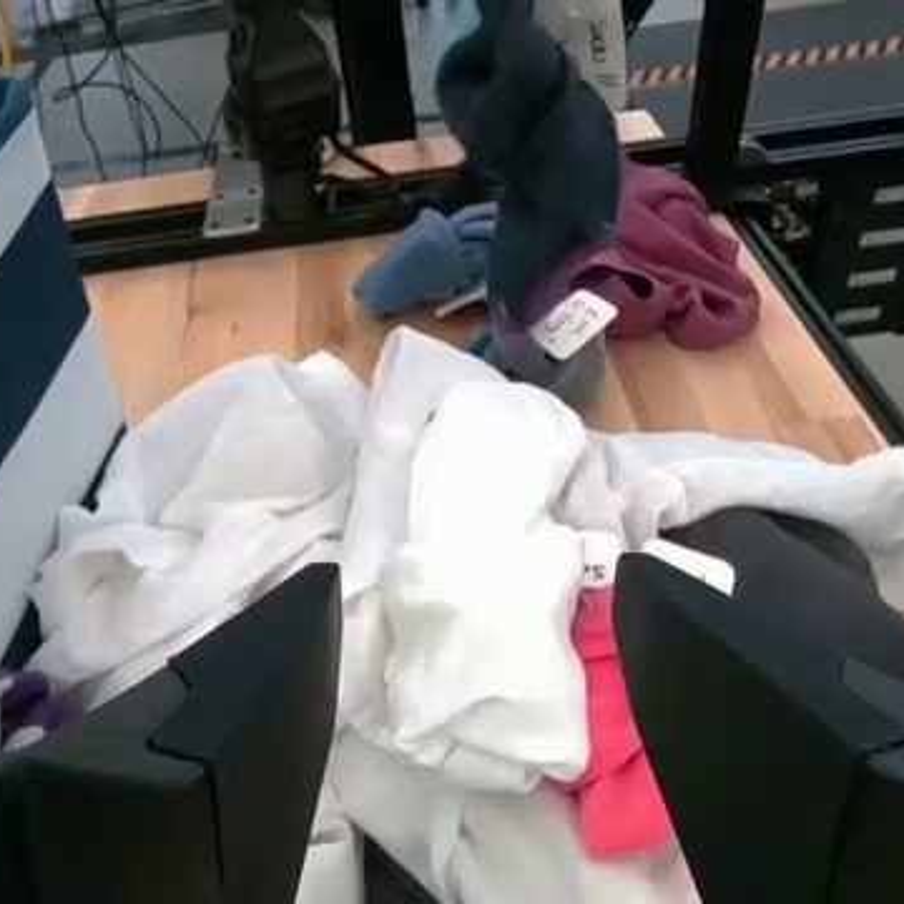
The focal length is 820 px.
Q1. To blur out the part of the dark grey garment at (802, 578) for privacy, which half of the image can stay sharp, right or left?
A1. Left

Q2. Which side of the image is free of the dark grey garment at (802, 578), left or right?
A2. Left

